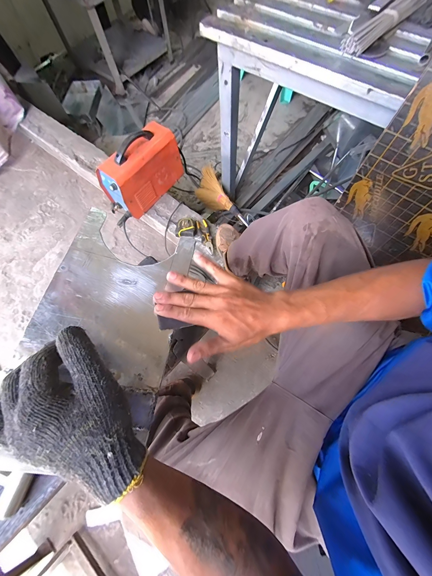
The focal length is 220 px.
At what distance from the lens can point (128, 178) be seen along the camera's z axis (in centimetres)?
81.6

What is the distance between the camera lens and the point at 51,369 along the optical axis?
0.204 metres

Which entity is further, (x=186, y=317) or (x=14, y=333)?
(x=14, y=333)

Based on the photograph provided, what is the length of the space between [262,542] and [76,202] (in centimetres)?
142.8

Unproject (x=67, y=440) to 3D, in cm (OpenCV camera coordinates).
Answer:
(-12.3, 12.6, 18.4)

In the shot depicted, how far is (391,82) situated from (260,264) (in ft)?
1.541

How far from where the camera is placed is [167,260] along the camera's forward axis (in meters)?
0.367

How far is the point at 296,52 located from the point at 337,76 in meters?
0.117

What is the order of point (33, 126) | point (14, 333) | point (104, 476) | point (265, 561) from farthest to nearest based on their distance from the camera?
point (33, 126) > point (14, 333) > point (265, 561) > point (104, 476)

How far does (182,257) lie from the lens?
381mm

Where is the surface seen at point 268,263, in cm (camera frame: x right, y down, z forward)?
(13.2, -6.1, 55.6)

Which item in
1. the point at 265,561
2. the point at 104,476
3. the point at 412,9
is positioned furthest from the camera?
the point at 412,9

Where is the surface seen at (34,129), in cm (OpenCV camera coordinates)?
(-98.8, -86.2, 121.1)

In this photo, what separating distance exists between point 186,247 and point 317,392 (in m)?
0.329

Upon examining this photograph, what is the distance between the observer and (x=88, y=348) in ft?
0.708

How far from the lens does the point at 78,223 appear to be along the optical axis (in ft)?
3.726

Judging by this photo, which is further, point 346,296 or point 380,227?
point 380,227

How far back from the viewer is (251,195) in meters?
1.248

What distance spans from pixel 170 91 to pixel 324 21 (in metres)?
1.735

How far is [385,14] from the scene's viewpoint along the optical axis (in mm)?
498

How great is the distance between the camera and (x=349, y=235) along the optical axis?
0.403 m

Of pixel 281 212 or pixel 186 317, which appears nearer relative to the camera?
pixel 186 317

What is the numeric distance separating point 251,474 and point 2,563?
863 millimetres
